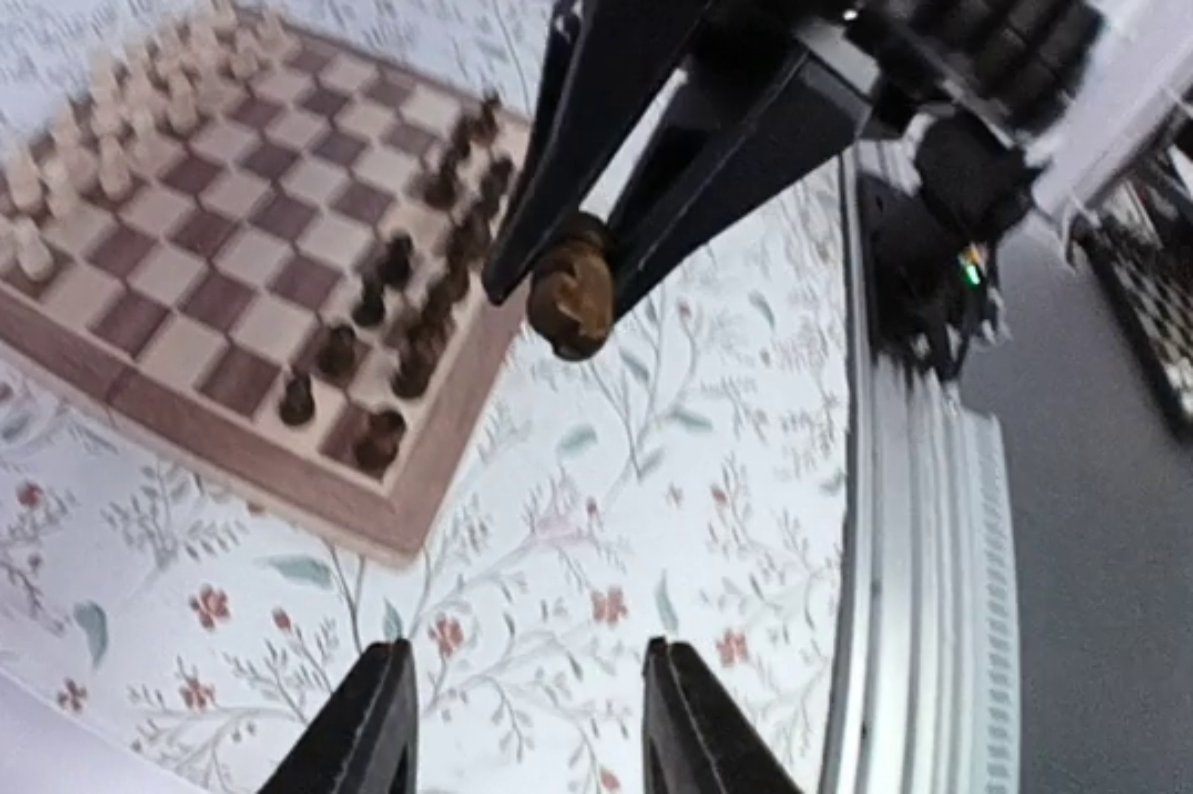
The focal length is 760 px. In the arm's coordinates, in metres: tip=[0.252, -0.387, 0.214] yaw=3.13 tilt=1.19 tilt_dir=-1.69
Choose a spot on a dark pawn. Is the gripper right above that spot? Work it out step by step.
Dark pawn: pixel (380, 444)
Going straight down, the gripper lands at: (387, 779)
Offset right in the image: about -0.017 m
Offset up in the image: about 0.131 m
Image right, in the arm's axes = (cos(yaw), sin(yaw)) = (cos(3.13), sin(3.13)) = (-1.000, 0.012)
Image up, in the arm's axes = (-sin(yaw), cos(yaw)) = (-0.012, -1.000)
Move = offset right * image right + offset up * image up = -0.017 * (-1.000, 0.012) + 0.131 * (-0.012, -1.000) = (0.015, -0.131) m
Goal = tip + move = (0.252, -0.387) + (0.015, -0.131) = (0.267, -0.518) m
Length of the move = sqrt(0.015^2 + (-0.131)^2) = 0.132 m
Lined up (within 0.02 m)? 0.132 >= 0.02, so no
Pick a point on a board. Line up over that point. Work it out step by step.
Board: pixel (196, 284)
Going straight down, the gripper lands at: (387, 779)
Offset right in the image: about -0.112 m
Offset up in the image: about 0.195 m
Image right, in the arm's axes = (cos(yaw), sin(yaw)) = (cos(3.13), sin(3.13)) = (-1.000, 0.012)
Image up, in the arm's axes = (-sin(yaw), cos(yaw)) = (-0.012, -1.000)
Move = offset right * image right + offset up * image up = -0.112 * (-1.000, 0.012) + 0.195 * (-0.012, -1.000) = (0.110, -0.196) m
Goal = tip + move = (0.252, -0.387) + (0.110, -0.196) = (0.362, -0.583) m
Length of the move = sqrt(0.110^2 + (-0.196)^2) = 0.225 m
Already lined up (within 0.02 m)? 0.225 >= 0.02, so no
